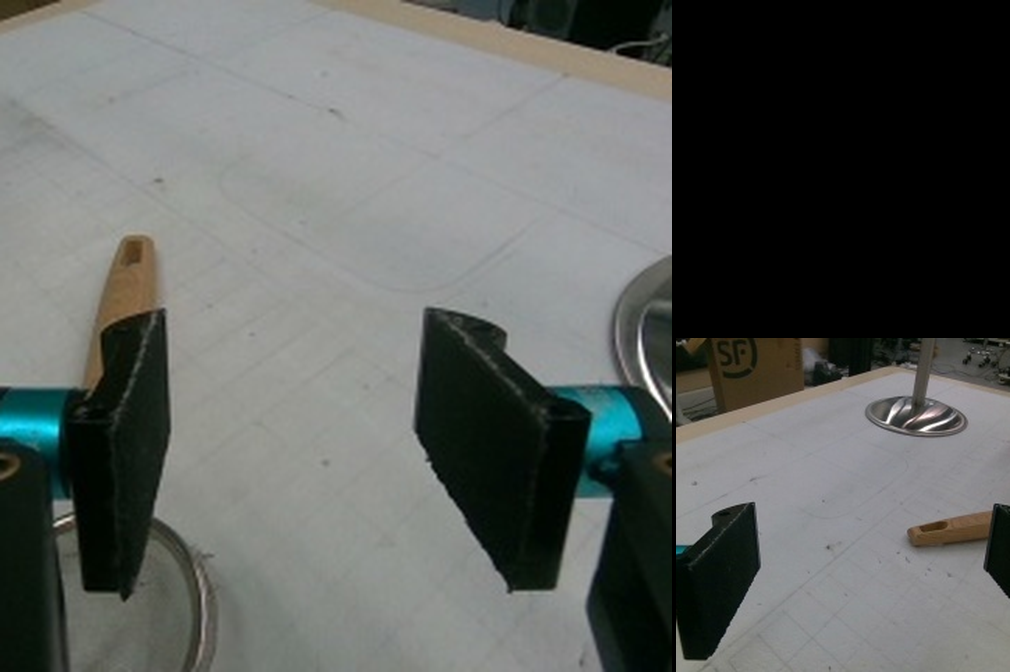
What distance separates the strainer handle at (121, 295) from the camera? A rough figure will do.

23 centimeters

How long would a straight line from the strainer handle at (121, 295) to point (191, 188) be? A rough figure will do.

10 centimeters

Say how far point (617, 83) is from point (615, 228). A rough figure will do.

15 centimeters

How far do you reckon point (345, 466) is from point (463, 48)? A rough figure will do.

34 centimeters

